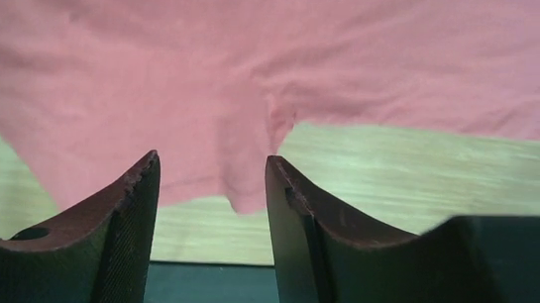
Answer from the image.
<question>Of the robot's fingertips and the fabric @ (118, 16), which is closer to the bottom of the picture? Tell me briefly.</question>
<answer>The robot's fingertips are nearer the bottom of the picture than the fabric @ (118, 16).</answer>
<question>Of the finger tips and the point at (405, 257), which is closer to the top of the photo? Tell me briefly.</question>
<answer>The finger tips are nearer the top of the photo than the point at (405, 257).</answer>
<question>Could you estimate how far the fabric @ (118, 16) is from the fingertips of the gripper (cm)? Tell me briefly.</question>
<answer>Distance from the fingertips to the fabric @ (118, 16): 10.8 cm.</answer>
